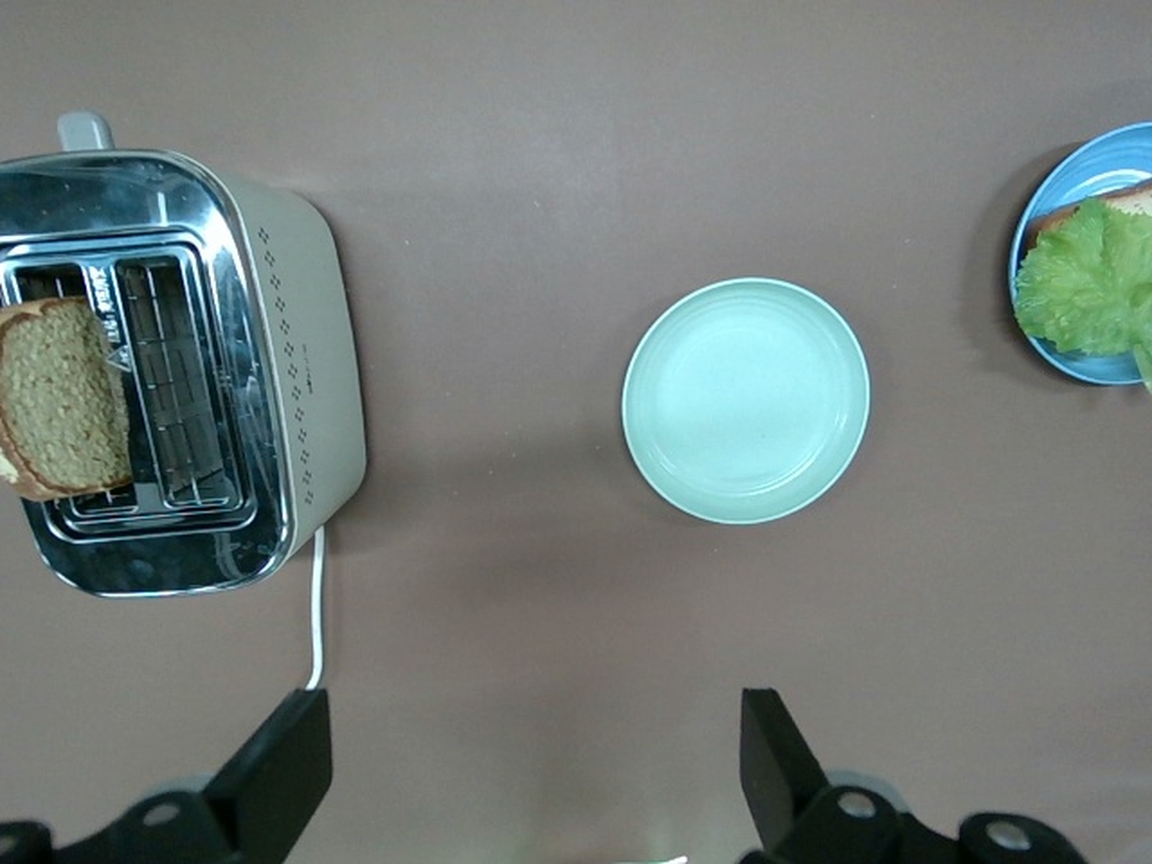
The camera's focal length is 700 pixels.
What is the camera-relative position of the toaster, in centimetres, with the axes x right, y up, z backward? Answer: [-23.6, 3.9, -39.9]
